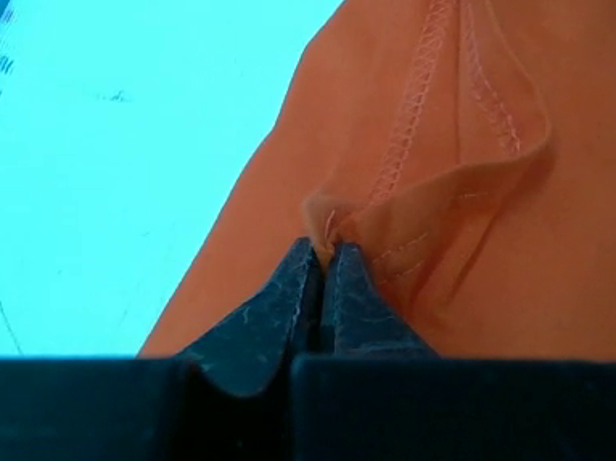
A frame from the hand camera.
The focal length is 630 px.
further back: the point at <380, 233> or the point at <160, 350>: The point at <380, 233>
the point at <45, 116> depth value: 277 mm
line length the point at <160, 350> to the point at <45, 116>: 222 mm
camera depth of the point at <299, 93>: 203 mm
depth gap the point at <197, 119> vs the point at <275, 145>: 35 mm
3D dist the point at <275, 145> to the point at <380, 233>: 58 mm
